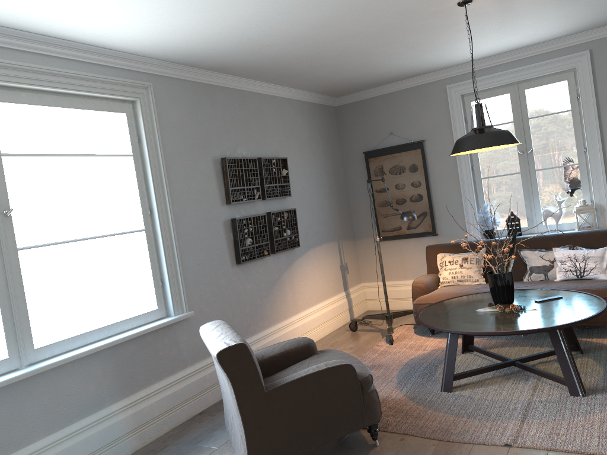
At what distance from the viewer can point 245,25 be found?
359cm

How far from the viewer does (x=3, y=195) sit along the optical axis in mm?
3044

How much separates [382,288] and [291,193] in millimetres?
1899

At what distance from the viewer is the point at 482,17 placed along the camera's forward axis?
4222mm

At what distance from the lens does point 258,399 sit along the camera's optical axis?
280 cm

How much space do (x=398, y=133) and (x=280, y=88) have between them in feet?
5.35

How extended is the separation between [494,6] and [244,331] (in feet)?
11.0

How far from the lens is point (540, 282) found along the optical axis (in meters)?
4.79

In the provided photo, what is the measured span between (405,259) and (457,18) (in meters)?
3.11

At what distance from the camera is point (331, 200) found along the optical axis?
6.35 meters

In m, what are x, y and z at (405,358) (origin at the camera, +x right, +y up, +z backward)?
(0.88, -1.16, -4.51)

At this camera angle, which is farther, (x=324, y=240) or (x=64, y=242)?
(x=324, y=240)

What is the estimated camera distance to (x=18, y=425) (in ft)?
9.63

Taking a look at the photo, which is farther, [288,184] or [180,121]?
[288,184]

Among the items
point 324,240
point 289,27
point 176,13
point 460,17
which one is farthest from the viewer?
point 324,240

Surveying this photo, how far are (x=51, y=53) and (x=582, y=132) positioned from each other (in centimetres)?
492

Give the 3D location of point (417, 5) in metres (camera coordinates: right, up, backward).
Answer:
(0.80, 1.55, -3.72)

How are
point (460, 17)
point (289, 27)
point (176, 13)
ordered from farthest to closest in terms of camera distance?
point (460, 17) > point (289, 27) > point (176, 13)

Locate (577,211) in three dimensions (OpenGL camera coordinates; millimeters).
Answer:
(2752, 129, -5277)

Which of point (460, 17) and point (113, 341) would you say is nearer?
point (113, 341)

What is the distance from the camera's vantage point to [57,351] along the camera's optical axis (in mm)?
3216

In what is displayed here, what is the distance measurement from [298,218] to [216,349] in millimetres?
3000

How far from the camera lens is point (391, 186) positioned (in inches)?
253
